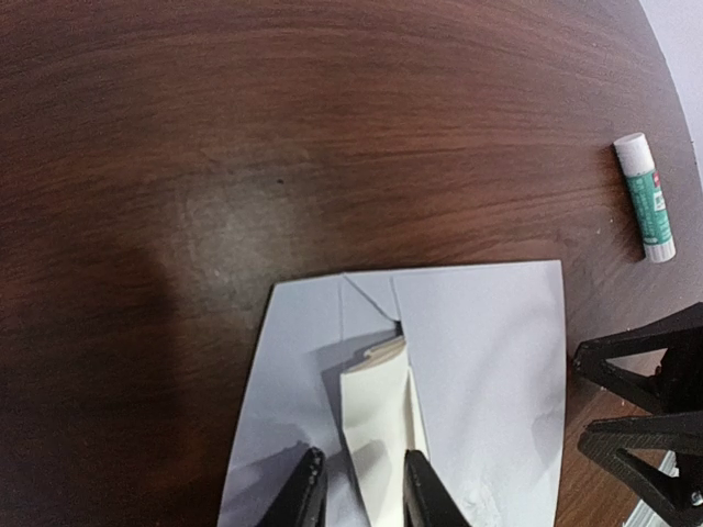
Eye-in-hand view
the surface at (554, 401) depth from viewpoint	6 in
the surface at (132, 288) camera range	3 in
the surface at (666, 286) distance from viewpoint	10 in
camera range to the surface at (129, 326)	3 in
greater camera distance (the surface at (609, 120), the surface at (683, 243))	the surface at (683, 243)
lens-to-surface at (110, 136) distance	3 in
